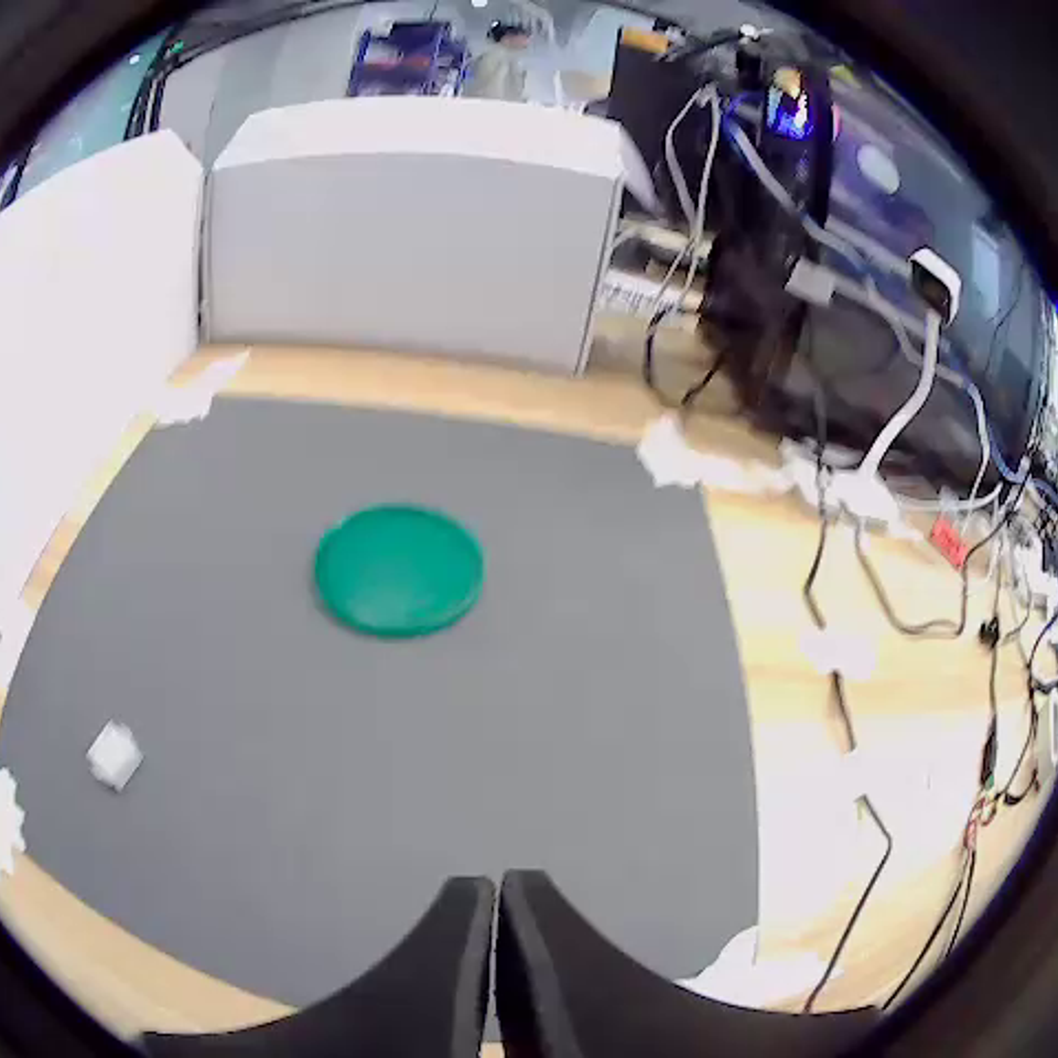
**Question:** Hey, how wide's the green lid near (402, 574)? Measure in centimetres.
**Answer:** 8.6 centimetres, roughly.

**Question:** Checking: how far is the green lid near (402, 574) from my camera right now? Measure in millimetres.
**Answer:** Looks like 312 millimetres.

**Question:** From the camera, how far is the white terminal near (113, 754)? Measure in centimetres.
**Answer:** Looks like 19.7 centimetres.

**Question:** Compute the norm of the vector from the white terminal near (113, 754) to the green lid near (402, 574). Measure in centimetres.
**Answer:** Roughly 18.1 centimetres in a straight line.

